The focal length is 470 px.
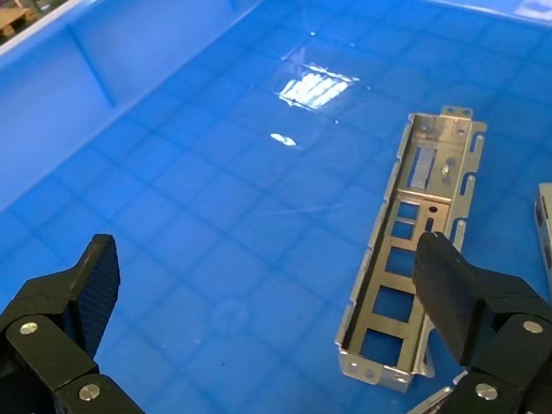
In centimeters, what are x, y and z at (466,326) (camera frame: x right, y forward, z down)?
(5.0, 12.5, 3.1)

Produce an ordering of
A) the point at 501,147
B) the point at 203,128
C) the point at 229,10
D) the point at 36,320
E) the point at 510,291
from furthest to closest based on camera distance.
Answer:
1. the point at 229,10
2. the point at 203,128
3. the point at 501,147
4. the point at 510,291
5. the point at 36,320

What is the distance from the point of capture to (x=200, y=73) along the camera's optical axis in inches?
12.74

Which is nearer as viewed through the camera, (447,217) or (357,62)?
(447,217)

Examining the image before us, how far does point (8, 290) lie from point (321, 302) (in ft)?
0.543

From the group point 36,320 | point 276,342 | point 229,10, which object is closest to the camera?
point 36,320

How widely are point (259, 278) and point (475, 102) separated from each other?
0.153 meters

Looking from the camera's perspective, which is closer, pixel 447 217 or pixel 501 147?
pixel 447 217

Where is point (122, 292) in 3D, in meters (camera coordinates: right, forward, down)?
(-0.076, 0.225, 0.042)

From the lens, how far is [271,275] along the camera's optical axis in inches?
8.59

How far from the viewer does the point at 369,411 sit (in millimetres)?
176

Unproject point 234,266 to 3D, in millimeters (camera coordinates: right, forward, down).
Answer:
(-21, 224, 29)

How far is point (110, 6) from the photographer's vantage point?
27.7 centimetres

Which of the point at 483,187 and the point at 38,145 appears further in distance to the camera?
the point at 38,145

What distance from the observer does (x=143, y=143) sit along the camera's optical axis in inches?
11.39

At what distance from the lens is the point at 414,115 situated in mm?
232

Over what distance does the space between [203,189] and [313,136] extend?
6.9 cm

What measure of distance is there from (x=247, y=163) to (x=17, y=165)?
14.0 cm

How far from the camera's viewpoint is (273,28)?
0.342 metres

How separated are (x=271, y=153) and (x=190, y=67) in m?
0.112

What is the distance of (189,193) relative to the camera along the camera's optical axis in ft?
0.843

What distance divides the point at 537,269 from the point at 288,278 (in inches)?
4.07

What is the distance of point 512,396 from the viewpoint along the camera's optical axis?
0.085 m
